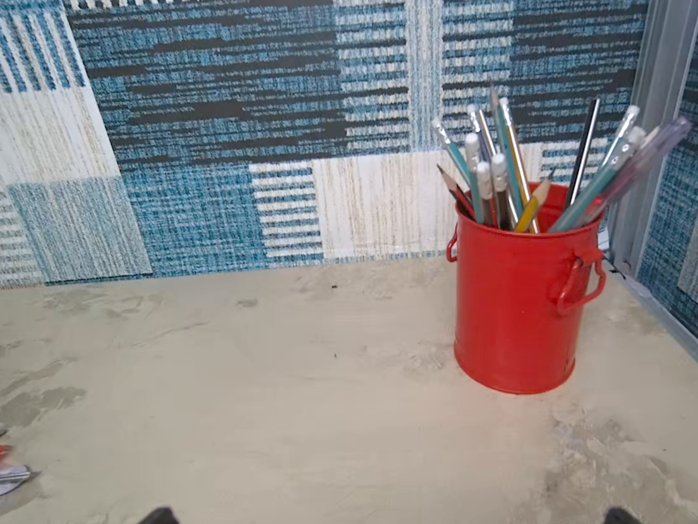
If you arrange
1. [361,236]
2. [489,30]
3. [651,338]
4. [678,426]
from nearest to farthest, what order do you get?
[678,426] → [651,338] → [489,30] → [361,236]

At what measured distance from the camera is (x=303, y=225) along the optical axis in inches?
20.31

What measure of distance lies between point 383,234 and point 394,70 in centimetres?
16.5

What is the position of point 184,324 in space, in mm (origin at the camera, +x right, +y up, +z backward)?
(-154, -58, -419)

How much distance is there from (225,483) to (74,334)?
0.26 metres

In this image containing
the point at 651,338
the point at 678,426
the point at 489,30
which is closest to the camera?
the point at 678,426

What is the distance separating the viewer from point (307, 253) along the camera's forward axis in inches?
20.87

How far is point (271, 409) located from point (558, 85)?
40.6cm

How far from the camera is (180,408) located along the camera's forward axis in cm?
32.0

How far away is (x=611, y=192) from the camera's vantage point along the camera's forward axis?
0.724 feet

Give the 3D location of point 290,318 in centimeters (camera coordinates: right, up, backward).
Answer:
(-5.3, -5.1, -40.6)

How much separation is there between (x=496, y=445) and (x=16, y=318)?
48.1cm

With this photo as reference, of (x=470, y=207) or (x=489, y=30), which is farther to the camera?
(x=489, y=30)

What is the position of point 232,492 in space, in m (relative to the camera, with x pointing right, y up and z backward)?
(-0.068, -0.129, -0.251)

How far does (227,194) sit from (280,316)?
169mm

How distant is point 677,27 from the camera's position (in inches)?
15.05

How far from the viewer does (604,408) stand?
26.7cm

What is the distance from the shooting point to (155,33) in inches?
17.70

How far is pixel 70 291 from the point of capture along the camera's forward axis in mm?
507

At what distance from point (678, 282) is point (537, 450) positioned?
0.946 feet

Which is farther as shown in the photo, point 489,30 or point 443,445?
point 489,30

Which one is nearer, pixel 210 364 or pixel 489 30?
pixel 210 364

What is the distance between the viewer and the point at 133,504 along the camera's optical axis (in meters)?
0.25
